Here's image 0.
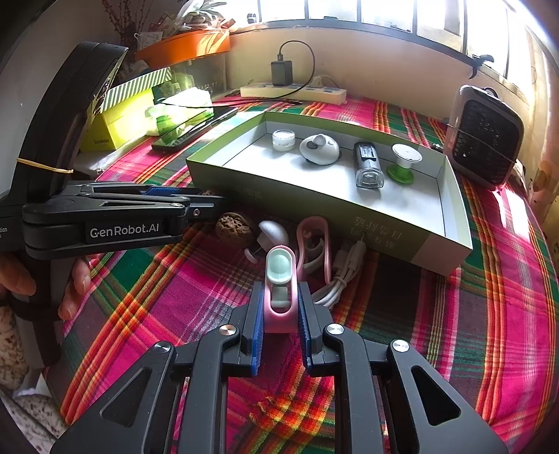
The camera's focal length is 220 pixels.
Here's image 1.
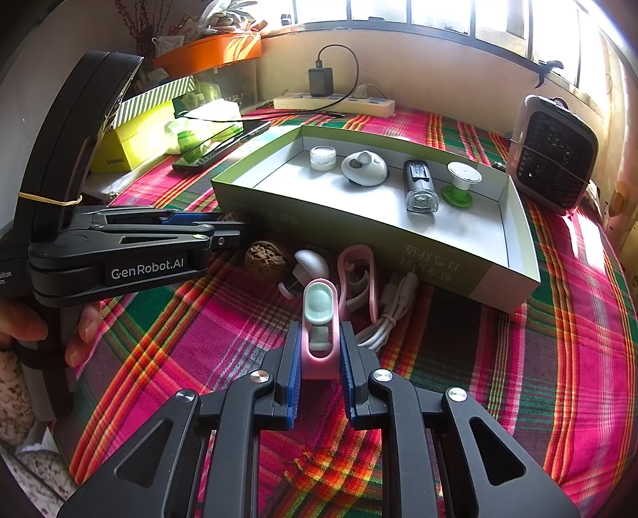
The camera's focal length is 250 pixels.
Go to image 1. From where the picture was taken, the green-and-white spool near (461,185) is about 7 in away.
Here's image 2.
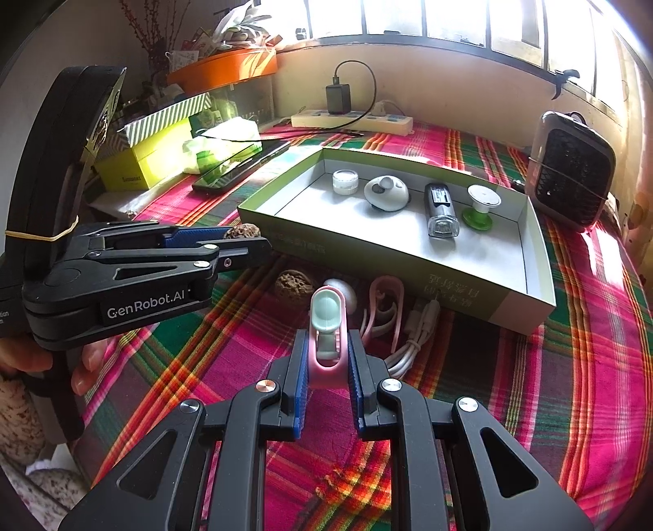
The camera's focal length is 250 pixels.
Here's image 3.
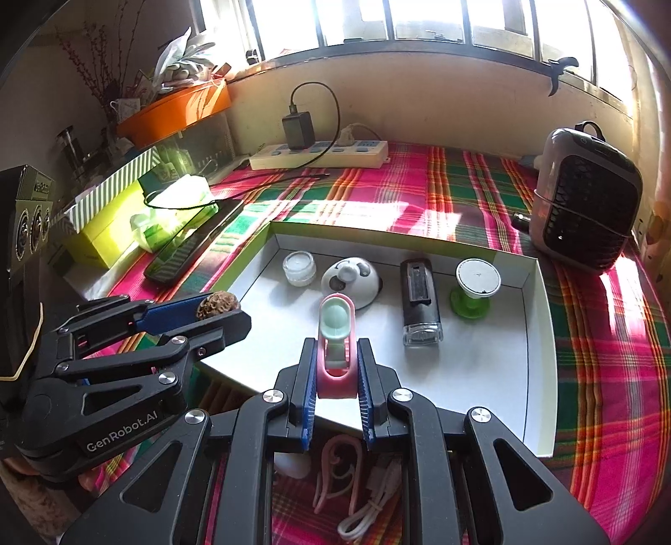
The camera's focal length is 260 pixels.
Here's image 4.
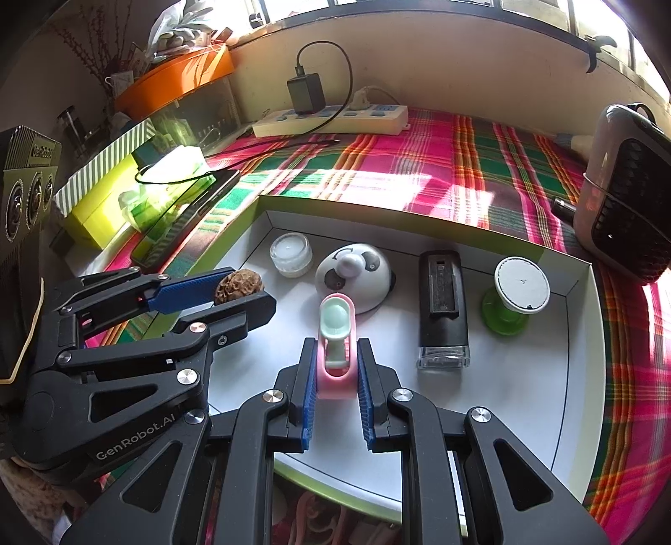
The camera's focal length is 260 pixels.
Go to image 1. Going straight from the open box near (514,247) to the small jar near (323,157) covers 8 in.
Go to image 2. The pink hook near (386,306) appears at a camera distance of 6 in.
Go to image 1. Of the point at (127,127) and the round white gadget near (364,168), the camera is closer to the round white gadget near (364,168).
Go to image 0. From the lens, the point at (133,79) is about 11 in away.
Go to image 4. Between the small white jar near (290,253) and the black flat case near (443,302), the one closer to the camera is the black flat case.
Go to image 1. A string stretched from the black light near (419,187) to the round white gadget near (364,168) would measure 2 in.
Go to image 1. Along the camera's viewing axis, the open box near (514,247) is 6 in out.
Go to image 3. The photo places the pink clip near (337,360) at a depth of 4 in.
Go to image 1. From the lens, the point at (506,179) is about 7 in away.
